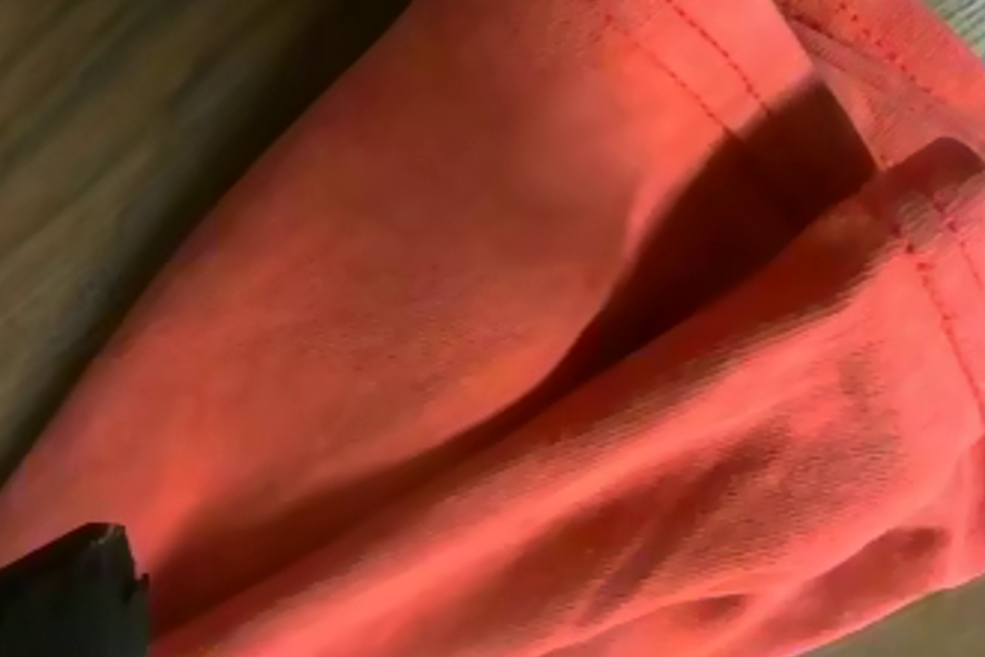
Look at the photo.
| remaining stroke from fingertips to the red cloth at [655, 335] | 5.9 centimetres. |
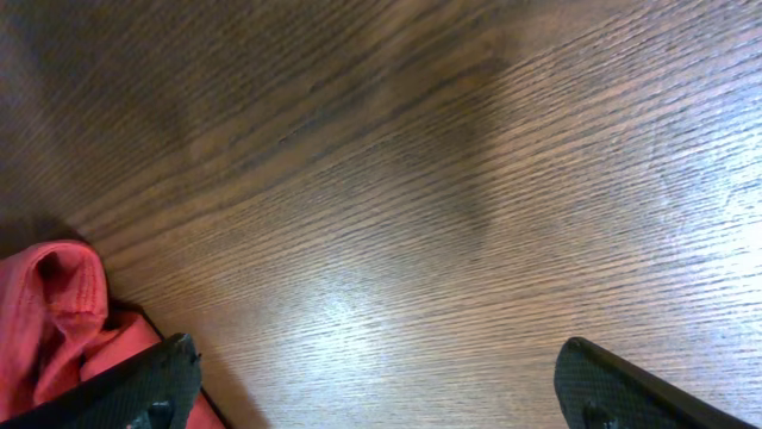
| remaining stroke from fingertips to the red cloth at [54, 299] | 9.2 centimetres. |
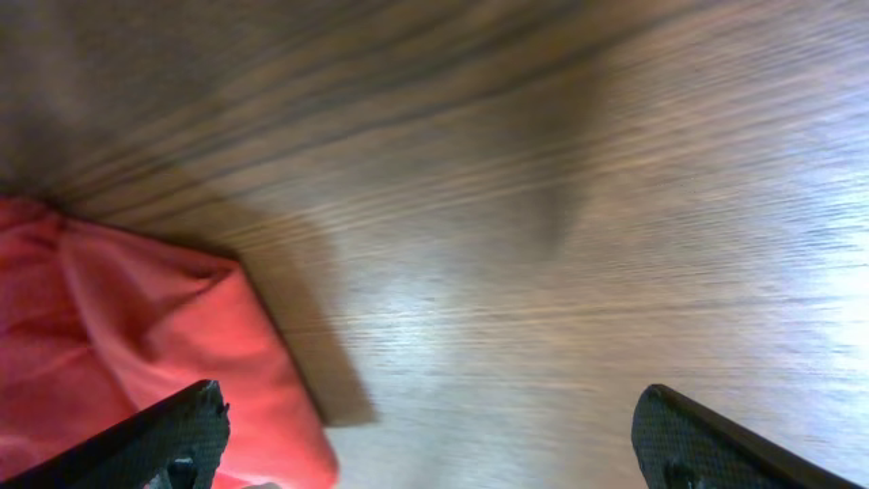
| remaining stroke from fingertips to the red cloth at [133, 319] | 8.1 centimetres. |
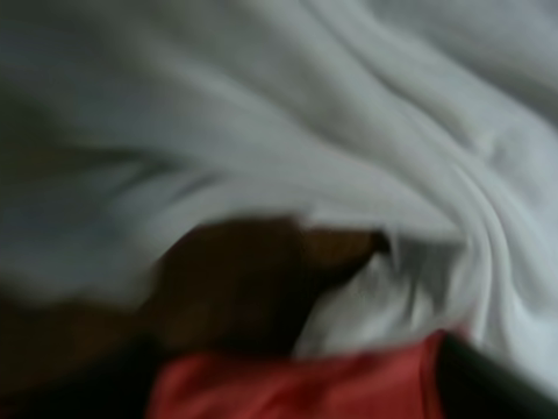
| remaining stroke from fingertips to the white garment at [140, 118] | 5.4 centimetres. |
